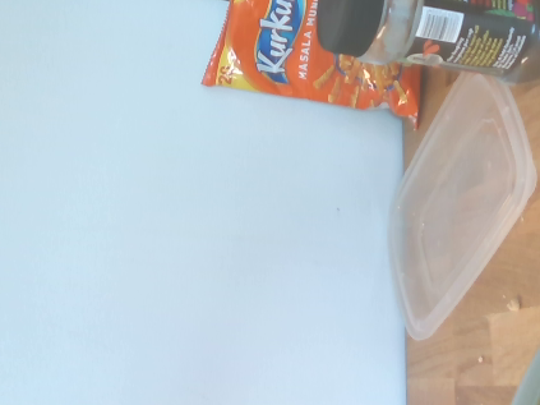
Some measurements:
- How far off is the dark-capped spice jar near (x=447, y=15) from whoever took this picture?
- 44.5 centimetres
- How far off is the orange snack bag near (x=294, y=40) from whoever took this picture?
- 64.4 centimetres
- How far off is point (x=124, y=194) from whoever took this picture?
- 63.9 centimetres
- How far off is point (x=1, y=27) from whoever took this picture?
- 64.9 centimetres
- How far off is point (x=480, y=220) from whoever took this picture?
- 55.4 centimetres
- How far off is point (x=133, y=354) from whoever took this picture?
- 61.0 centimetres
